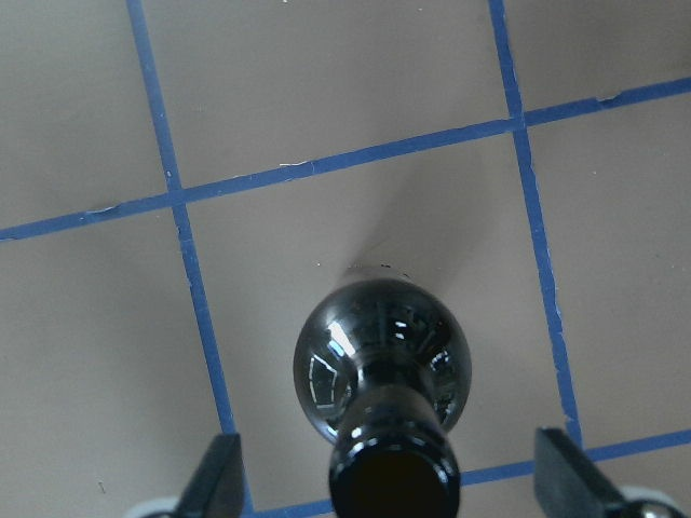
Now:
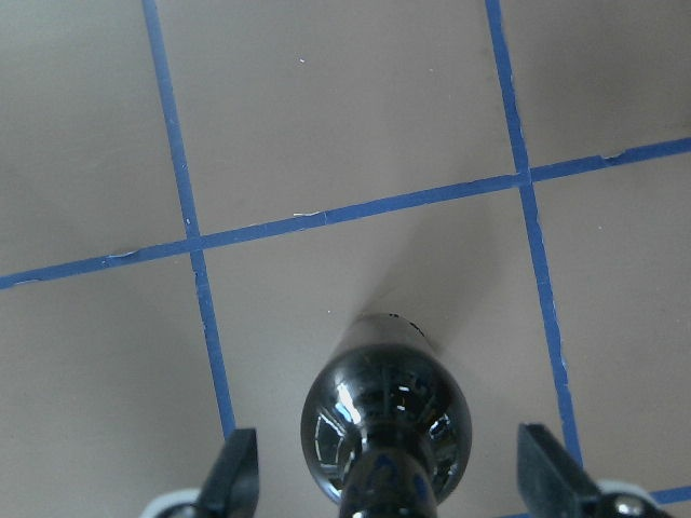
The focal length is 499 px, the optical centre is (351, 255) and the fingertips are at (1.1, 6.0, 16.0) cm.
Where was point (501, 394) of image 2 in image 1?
[495, 344]
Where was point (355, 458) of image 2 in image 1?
[352, 394]
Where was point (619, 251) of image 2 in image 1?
[614, 197]
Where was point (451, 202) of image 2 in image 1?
[443, 149]
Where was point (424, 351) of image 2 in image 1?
[421, 288]
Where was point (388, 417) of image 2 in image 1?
[385, 347]
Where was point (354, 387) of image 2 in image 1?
[347, 323]
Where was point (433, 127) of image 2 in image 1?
[423, 71]
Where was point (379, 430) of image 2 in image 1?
[376, 359]
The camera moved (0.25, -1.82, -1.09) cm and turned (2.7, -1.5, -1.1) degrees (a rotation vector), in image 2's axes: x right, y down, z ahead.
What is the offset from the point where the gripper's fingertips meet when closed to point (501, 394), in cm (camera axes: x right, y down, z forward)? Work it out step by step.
In image 1: (495, 344)
Lens distortion: small
Without the rotation = (495, 344) rotated by (-2.7, 1.5, 1.1) degrees = (509, 372)
Shift in y = 372 − 394 = -22 px
Pixels from centre = 372 − 255 = 117 px
Depth = (focal length × move down − pixels from centre × move ahead) ÷ shift = (499 × (-1.82) − 117 × (-1.09)) ÷ (-22) = (-908.18 − (-127.53)) ÷ (-22) = -780.65 ÷ (-22) = 35.5 cm
Right of the camera = (x − centre x) × depth ÷ focal length = (501 − 351) × 35.5 ÷ 499 = 10.7 cm
Down from the camera = (y − centre y) × depth ÷ focal length = (394 − 255) × 35.5 ÷ 499 = 9.9 cm
Offset = (right, down, depth) − fingertips = (10.7, 9.9, 35.5) − (1.1, 6.0, 16.0) = (9.6, 3.9, 19.5) cm
Between the fingers? no
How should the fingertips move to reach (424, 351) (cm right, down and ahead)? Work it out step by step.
In image 1: (421, 288)
Lens distortion: small
Without the rotation = (421, 288) rotated by (-2.7, 1.5, 1.1) degrees = (434, 313)
Shift in y = 313 − 351 = -38 px
Pixels from centre = 313 − 255 = 58 px
Depth = (focal length × move down − pixels from centre × move ahead) ÷ shift = (499 × (-1.82) − 58 × (-1.09)) ÷ (-38) = (-908.18 − (-63.22)) ÷ (-38) = -844.96 ÷ (-38) = 22.2 cm
Right of the camera = (x − centre x) × depth ÷ focal length = (424 − 351) × 22.2 ÷ 499 = 3.2 cm
Down from the camera = (y − centre y) × depth ÷ focal length = (351 − 255) × 22.2 ÷ 499 = 4.3 cm
Offset = (right, down, depth) − fingertips = (3.2, 4.3, 22.2) − (1.1, 6.0, 16.0) = (2.1, -1.7, 6.2) cm
Between the fingers? no
